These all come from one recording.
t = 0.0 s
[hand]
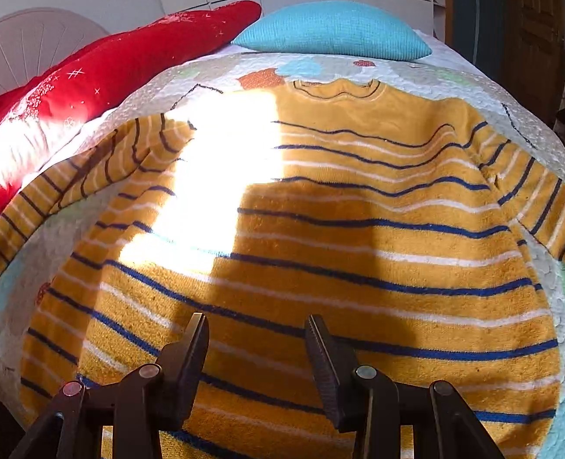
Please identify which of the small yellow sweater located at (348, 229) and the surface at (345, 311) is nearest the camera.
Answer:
The surface at (345, 311).
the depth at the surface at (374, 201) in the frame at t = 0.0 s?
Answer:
18.7 cm.
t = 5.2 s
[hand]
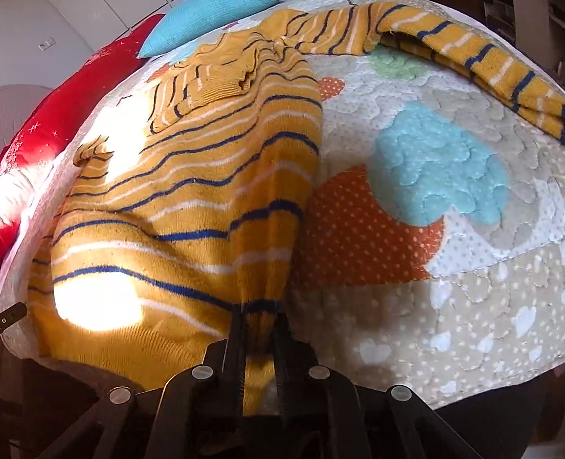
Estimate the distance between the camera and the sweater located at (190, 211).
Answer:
16.4 cm.
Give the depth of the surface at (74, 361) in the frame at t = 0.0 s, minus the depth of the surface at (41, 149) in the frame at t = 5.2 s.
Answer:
-36.0 cm.
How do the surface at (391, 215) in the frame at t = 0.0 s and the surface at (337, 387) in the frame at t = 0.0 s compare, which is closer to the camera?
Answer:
The surface at (337, 387) in the frame at t = 0.0 s.
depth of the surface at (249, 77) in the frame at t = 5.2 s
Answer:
23.0 cm.
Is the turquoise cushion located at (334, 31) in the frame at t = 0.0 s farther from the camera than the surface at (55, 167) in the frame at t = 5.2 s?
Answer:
No.
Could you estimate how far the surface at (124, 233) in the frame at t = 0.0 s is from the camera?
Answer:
18.7 cm.
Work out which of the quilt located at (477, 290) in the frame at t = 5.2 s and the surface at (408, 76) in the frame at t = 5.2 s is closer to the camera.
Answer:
The quilt located at (477, 290) in the frame at t = 5.2 s.
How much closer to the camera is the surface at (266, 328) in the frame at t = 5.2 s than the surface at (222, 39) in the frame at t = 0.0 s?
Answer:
63.4 cm.
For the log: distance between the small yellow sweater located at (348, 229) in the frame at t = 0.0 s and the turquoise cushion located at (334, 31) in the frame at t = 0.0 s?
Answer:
51.1 cm.
